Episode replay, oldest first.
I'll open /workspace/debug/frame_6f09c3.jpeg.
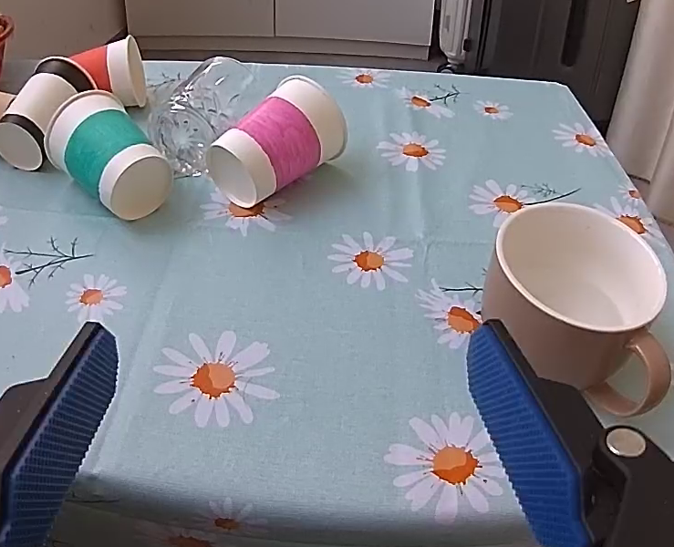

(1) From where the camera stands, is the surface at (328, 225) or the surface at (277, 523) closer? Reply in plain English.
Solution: In the comparison between the surface at (328, 225) and the surface at (277, 523), the closer to the camera is the surface at (277, 523).
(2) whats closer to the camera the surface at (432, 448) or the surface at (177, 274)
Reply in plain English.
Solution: In the comparison between the surface at (432, 448) and the surface at (177, 274), the closer to the camera is the surface at (432, 448).
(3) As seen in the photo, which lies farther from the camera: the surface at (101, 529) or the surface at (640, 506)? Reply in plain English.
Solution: As for the surface at (101, 529) and the surface at (640, 506), the farther away is the surface at (101, 529).
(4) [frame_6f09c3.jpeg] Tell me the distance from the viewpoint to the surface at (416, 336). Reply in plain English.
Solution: From the lens, the surface at (416, 336) is about 0.331m away.
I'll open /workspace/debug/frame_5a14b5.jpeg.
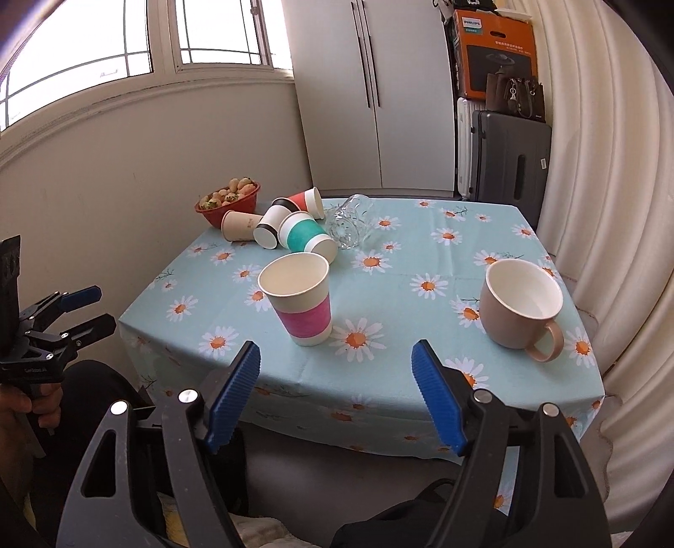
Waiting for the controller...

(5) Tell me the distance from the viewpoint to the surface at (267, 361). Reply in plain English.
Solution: The camera's distance to the surface at (267, 361) comes out to 0.293m.
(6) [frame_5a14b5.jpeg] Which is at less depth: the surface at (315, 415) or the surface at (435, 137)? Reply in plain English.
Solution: Comparing the surface at (315, 415) with the surface at (435, 137), the nearer to the camera is the surface at (315, 415).
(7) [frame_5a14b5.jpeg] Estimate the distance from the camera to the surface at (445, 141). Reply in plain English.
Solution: The distance from the camera to the surface at (445, 141) is 1.365m.
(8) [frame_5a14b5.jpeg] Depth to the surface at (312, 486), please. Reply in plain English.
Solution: The estimated depth of the surface at (312, 486) from the camera is 0.470m.
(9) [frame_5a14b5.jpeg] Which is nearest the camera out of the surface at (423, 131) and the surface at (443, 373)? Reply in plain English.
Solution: Checking the surface at (423, 131) against the surface at (443, 373), the one with less depth is the surface at (443, 373).
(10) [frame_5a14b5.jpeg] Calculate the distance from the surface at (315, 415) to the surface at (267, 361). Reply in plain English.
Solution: The distance separating the surface at (315, 415) and the surface at (267, 361) is roughly 0.096m.
